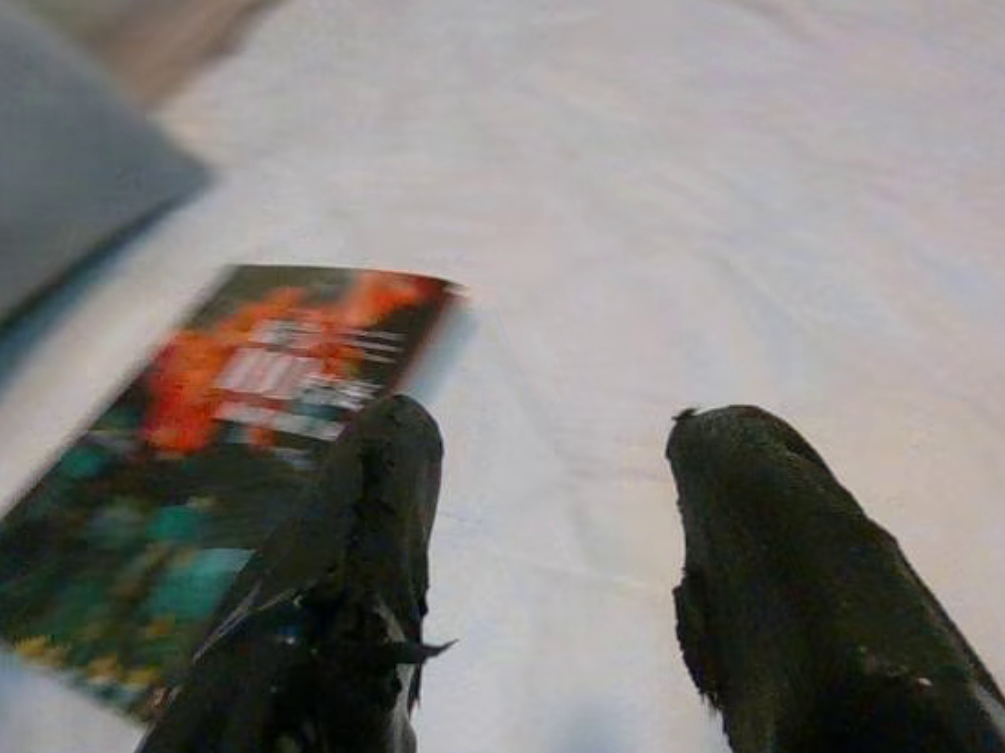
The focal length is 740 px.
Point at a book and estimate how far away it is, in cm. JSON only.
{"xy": [104, 571], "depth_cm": 27.3}
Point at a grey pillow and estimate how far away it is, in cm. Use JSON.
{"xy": [35, 163], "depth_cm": 39.3}
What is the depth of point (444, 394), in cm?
30.0
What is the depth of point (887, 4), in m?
0.432
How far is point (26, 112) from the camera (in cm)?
39.1
